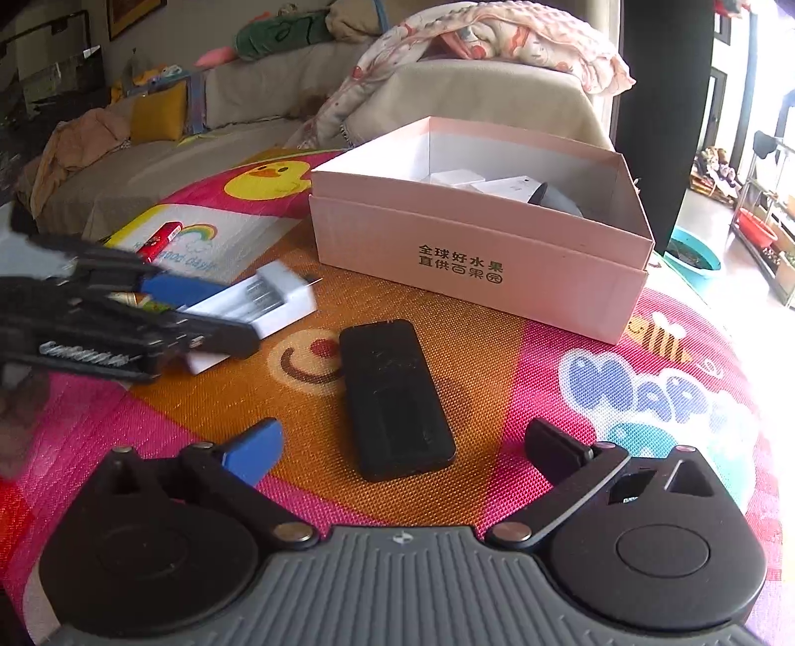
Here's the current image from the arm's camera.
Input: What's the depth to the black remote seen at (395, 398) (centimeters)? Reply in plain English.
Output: In camera coordinates, the black remote seen at (395, 398) has a depth of 15.8 centimeters.
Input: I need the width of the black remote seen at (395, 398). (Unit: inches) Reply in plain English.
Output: A gripper closing on the black remote seen at (395, 398) needs an opening of about 1.6 inches.
